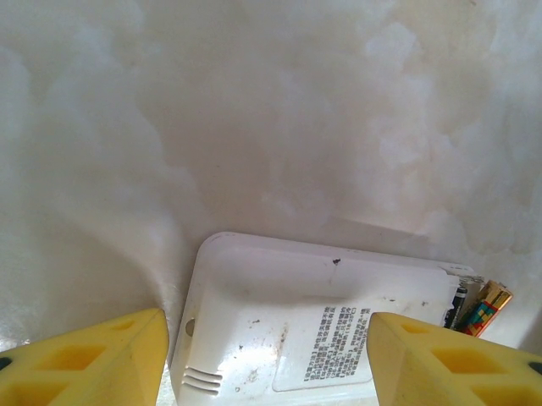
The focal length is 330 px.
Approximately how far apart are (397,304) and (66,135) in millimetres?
111

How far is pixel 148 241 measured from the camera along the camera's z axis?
3.64 inches

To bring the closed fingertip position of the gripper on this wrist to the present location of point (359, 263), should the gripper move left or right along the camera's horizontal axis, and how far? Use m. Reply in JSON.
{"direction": "right", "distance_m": 0.029}

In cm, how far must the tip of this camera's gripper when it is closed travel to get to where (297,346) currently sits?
1.3

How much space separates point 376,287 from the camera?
0.354ft

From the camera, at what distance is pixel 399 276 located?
112 millimetres

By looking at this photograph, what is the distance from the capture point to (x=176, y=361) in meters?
0.097

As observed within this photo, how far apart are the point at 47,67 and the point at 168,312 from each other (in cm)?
7.1

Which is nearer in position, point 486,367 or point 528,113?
point 486,367

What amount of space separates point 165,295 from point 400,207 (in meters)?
0.091

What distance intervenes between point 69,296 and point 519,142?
0.608 feet

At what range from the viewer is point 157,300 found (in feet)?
0.319

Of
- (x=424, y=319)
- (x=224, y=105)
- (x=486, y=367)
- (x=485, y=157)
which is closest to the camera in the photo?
(x=486, y=367)

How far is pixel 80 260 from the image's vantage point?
3.40 inches

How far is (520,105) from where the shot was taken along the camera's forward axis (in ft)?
0.470

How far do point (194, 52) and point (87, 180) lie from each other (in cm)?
4.3

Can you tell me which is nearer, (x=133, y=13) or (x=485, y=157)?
(x=133, y=13)

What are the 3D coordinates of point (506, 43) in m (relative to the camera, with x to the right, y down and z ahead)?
(0.096, -0.065, 0.131)

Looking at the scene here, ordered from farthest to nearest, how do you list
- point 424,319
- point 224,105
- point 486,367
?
point 424,319 > point 224,105 > point 486,367

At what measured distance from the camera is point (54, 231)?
83 millimetres

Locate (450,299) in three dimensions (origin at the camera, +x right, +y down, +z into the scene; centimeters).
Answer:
(7.2, 3.7, 12.9)

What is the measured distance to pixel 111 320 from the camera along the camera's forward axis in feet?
0.266

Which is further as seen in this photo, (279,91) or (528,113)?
(528,113)

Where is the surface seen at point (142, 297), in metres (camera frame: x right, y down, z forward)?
(-0.035, 0.026, 0.095)

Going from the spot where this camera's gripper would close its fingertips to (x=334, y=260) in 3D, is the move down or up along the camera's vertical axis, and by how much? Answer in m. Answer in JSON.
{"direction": "up", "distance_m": 0.018}

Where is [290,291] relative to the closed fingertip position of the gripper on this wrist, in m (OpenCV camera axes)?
(0.006, -0.010, 0.000)

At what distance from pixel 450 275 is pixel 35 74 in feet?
0.477
